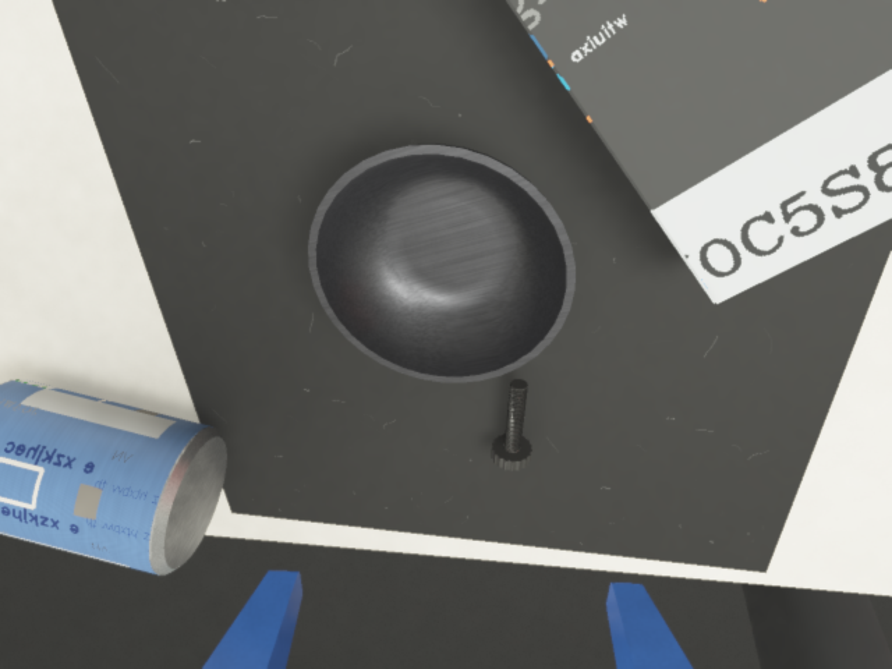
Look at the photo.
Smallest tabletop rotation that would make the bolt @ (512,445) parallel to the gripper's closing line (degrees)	89
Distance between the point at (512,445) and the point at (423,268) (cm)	9.5
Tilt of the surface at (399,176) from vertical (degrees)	46
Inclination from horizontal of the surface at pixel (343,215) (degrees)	59
